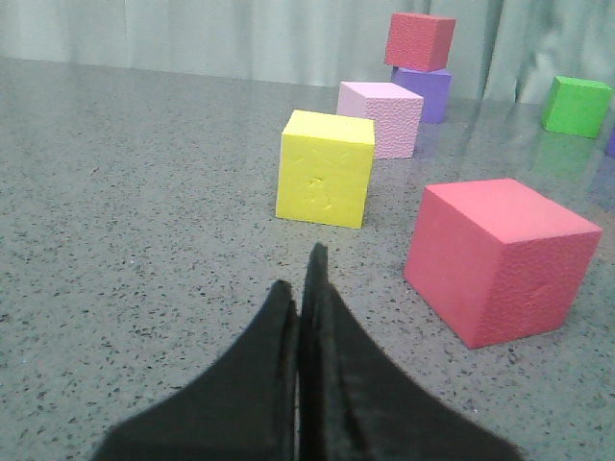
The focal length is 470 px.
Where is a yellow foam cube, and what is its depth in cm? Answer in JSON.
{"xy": [328, 149], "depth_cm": 30.2}
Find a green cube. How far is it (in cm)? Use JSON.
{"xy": [578, 103], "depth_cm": 59.2}
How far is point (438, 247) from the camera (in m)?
0.242
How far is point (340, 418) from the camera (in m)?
0.068
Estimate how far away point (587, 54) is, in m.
0.745
